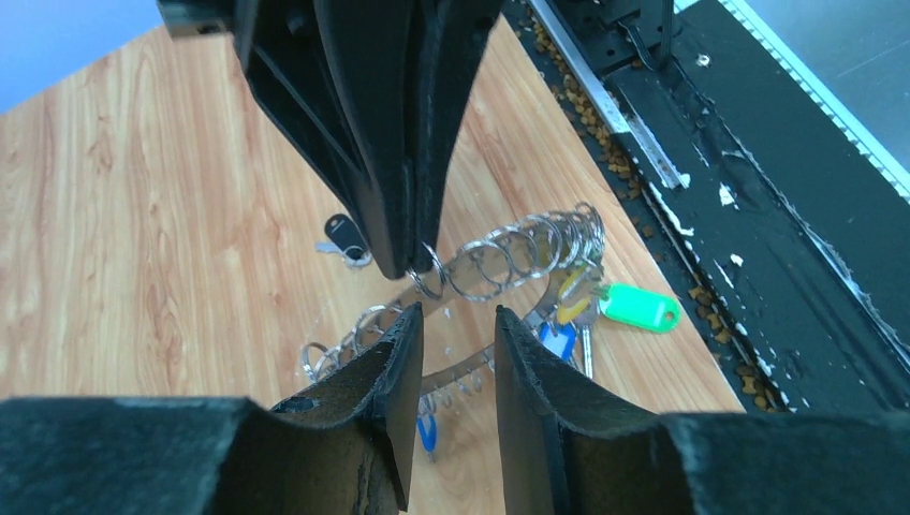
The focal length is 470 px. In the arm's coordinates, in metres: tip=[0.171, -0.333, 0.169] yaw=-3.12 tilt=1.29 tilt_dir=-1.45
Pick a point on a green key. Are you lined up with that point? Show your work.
Green key: at (630, 305)
Spot straight below the gripper: (539, 380)
Gap right in the image ≈ 0.059 m
Gap up in the image ≈ 0.040 m
Image right, in the arm's axes = (cos(yaw), sin(yaw)) = (cos(-3.12), sin(-3.12)) = (-1.000, -0.022)
Image up, in the arm's axes = (-sin(yaw), cos(yaw)) = (0.022, -1.000)
Move = gap right × image right + gap up × image up = 0.059 × (-1.000, -0.022) + 0.040 × (0.022, -1.000) = (-0.058, -0.041) m
New position = tip + move = (0.171, -0.333) + (-0.058, -0.041) = (0.113, -0.374) m
Distance to move = √((-0.058)² + (-0.041)²) = 0.071 m
Lined up (within 0.02 m)? 0.071 ≥ 0.02, so no
